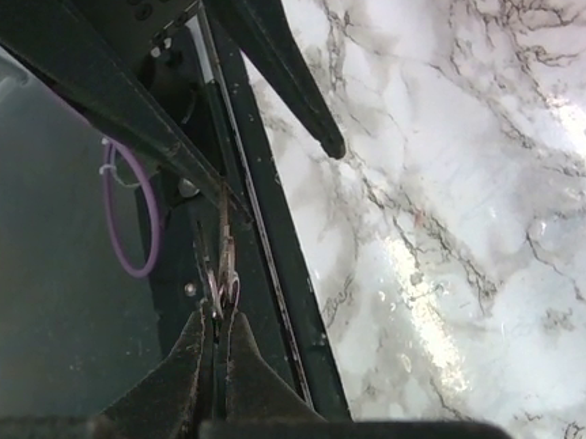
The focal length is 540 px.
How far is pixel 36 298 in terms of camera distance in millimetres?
598

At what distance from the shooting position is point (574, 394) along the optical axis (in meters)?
0.298

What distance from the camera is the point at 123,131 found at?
155 mm

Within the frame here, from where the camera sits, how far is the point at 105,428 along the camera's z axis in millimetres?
39

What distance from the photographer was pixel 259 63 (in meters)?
0.172

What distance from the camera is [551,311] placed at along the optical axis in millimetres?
315

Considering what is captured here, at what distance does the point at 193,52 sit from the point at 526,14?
31.1 cm

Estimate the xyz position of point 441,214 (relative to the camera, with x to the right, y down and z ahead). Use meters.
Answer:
(0.098, -0.003, 0.366)

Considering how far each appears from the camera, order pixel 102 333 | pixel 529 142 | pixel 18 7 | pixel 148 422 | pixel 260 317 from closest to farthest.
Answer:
pixel 148 422 < pixel 18 7 < pixel 529 142 < pixel 260 317 < pixel 102 333

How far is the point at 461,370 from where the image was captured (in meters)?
0.332

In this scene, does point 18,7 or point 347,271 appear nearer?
point 18,7

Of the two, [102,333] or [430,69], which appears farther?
[102,333]

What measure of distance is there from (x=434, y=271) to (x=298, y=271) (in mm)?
107

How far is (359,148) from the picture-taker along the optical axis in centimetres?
41.5

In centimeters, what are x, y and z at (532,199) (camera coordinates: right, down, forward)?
(14.4, -1.2, 33.8)

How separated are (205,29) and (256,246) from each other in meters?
0.248

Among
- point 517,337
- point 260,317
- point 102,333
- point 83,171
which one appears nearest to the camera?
point 517,337

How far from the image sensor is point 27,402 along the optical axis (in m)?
0.556

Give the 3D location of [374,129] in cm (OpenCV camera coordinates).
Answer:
(6.0, -6.7, 41.2)

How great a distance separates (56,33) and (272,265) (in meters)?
0.316

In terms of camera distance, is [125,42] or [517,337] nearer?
[125,42]

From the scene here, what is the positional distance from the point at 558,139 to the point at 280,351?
0.770 ft

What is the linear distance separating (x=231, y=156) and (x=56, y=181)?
0.923 feet
